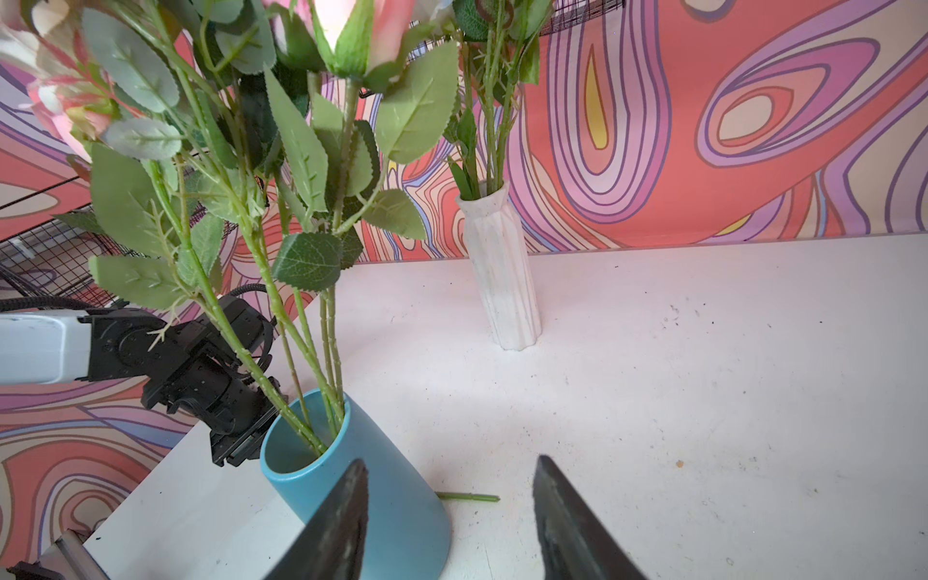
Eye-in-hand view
Question: my fingertips and the white vase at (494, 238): how far apart?
Answer: 13.8 inches

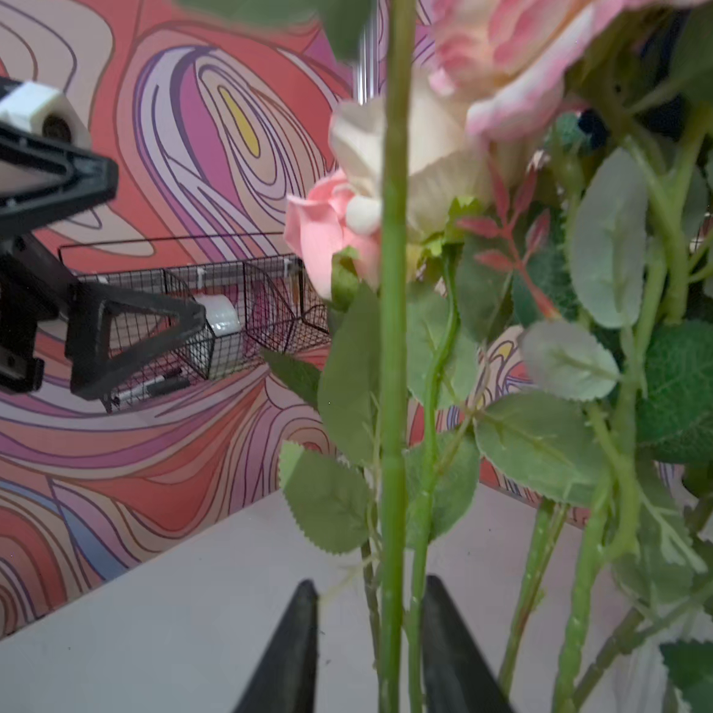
Question: my fingertips and the pink rose at (319, 235): how far apart?
Answer: 5.3 inches

